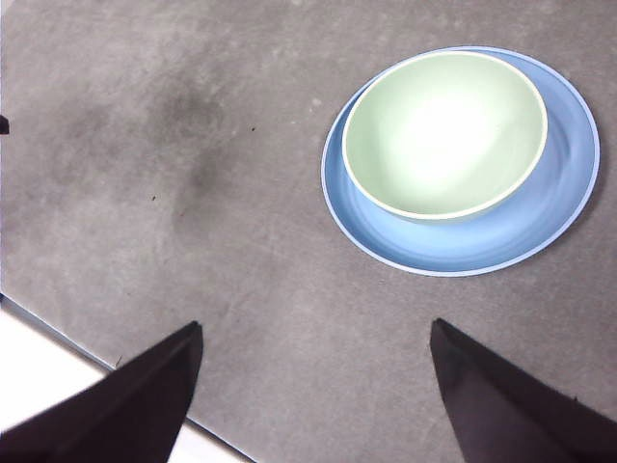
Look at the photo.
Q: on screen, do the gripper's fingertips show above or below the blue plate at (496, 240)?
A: Below
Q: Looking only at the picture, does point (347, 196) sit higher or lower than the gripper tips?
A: Higher
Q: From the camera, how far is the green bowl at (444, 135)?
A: 36.3 cm
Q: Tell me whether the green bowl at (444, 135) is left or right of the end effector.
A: Right
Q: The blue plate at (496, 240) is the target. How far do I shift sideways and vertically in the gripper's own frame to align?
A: Right 12.9 cm / down 4.9 cm
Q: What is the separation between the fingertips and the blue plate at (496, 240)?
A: 23.2 cm
